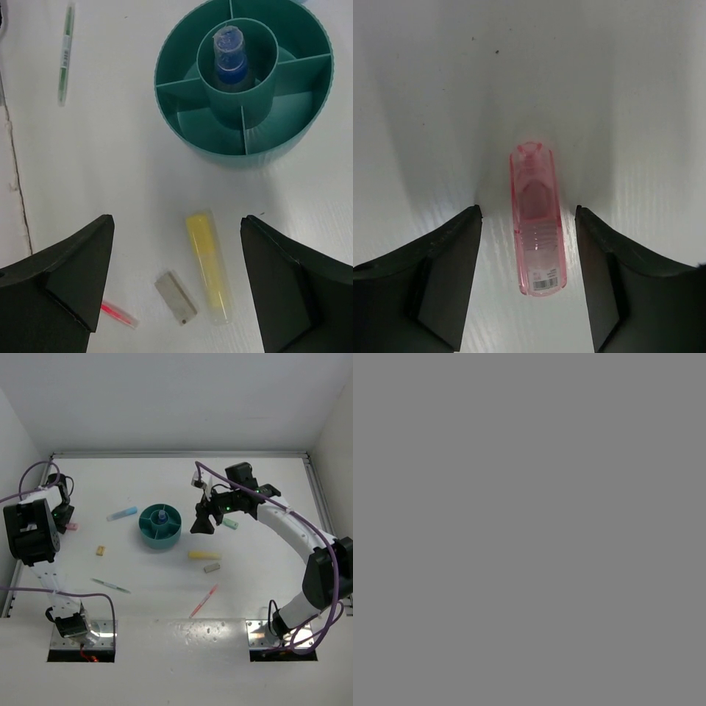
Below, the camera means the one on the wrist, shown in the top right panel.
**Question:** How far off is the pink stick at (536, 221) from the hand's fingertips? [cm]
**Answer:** 0.9

